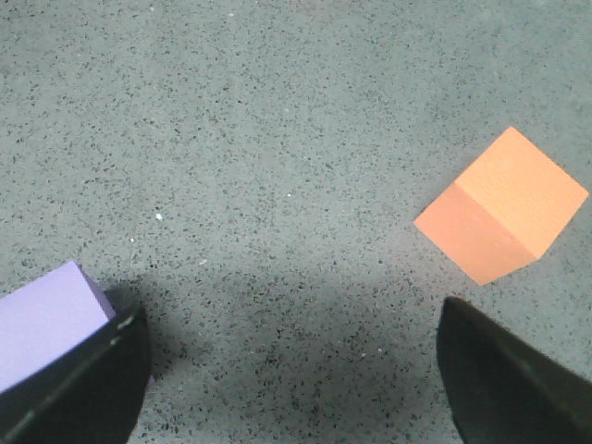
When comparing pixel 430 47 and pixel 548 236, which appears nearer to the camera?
pixel 548 236

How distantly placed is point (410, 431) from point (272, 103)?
0.749 feet

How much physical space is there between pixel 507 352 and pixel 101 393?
0.08 m

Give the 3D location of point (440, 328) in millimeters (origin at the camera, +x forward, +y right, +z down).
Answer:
(114, 37, 29)

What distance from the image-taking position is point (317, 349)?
0.874 ft

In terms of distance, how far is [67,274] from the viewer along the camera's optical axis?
20.2cm

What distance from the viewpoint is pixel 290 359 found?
262 mm

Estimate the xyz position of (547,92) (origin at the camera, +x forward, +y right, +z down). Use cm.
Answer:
(37.6, 20.8, -9.7)

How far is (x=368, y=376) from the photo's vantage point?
265 mm

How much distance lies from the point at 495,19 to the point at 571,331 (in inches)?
10.49

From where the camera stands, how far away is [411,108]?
0.35 metres

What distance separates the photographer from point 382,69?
1.176 feet

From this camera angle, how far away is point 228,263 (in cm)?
27.7

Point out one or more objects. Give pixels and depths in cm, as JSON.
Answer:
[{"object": "purple cube", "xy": [46, 319], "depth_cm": 19.4}]

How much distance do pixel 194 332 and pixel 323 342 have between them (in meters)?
0.07

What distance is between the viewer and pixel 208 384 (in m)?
0.25

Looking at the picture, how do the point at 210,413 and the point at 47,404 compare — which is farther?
the point at 210,413

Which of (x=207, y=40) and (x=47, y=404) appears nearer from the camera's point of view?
(x=47, y=404)
